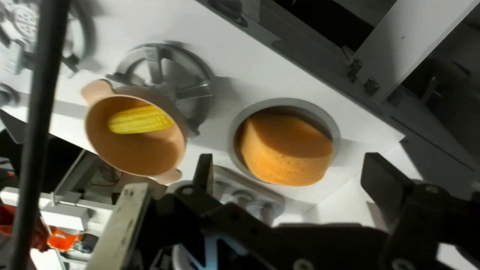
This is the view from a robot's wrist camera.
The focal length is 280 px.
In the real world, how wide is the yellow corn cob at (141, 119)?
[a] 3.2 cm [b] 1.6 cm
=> a
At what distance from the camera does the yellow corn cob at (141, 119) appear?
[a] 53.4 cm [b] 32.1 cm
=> b
